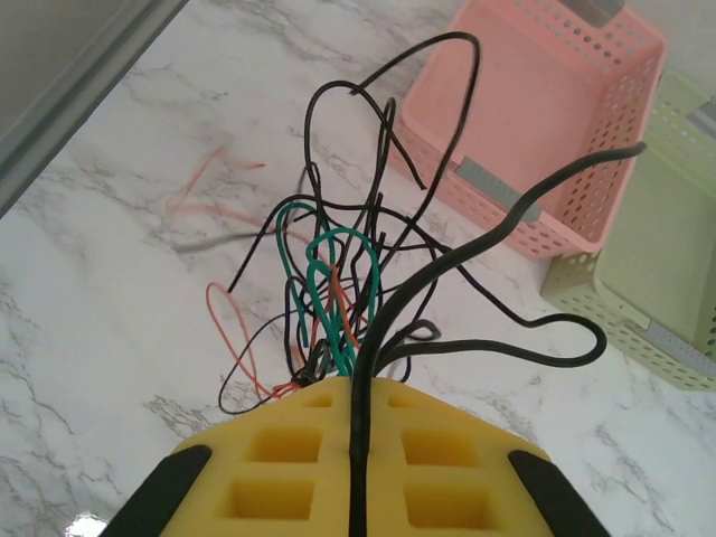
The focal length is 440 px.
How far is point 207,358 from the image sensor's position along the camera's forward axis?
0.339m

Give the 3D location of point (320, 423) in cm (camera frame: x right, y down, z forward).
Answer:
(-0.6, 2.6, 7.2)

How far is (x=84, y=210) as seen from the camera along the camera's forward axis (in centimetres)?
33.8

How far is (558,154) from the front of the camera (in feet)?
1.597

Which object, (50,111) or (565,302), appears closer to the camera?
(50,111)

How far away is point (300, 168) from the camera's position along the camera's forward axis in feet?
1.309

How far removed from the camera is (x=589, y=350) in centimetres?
44.2

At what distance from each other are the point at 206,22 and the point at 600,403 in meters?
0.532

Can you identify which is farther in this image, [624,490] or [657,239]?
[657,239]

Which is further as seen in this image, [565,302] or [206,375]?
[565,302]

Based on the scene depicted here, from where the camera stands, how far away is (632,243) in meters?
0.490

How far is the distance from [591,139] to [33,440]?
58.4 centimetres

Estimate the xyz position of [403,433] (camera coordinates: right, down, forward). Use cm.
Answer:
(0.8, 2.7, 7.0)

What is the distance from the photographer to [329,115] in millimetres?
420

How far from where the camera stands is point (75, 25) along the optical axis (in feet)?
1.188

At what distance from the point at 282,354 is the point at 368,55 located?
0.314 m

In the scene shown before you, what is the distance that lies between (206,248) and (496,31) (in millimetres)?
413

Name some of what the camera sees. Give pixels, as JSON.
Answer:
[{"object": "thick-looking black cable", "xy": [386, 319]}]
